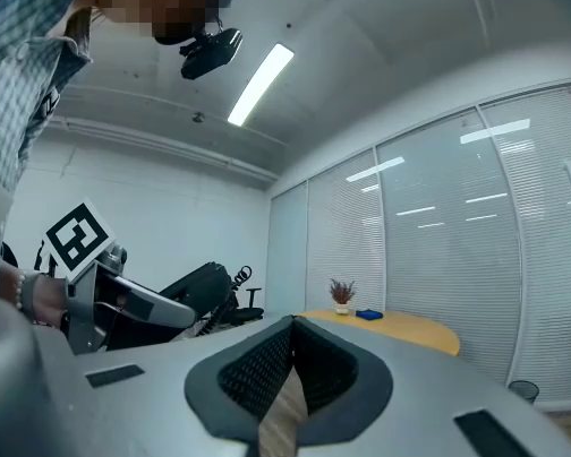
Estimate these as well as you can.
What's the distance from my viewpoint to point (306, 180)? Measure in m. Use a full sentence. Point (306, 180) lies at roughly 2.441 metres from the camera.
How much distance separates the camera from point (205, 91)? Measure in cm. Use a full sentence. The camera sees point (205, 91) at a depth of 219.6 centimetres.
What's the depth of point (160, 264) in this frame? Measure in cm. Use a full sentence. From where the picture was taken, point (160, 264) is about 231.6 centimetres away.
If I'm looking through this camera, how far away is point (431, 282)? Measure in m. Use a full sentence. Relative to the camera, point (431, 282) sits at a depth of 1.005 metres.
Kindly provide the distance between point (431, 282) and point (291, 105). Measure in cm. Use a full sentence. From point (431, 282) to point (291, 105) it is 294.0 centimetres.
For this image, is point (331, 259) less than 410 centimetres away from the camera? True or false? True
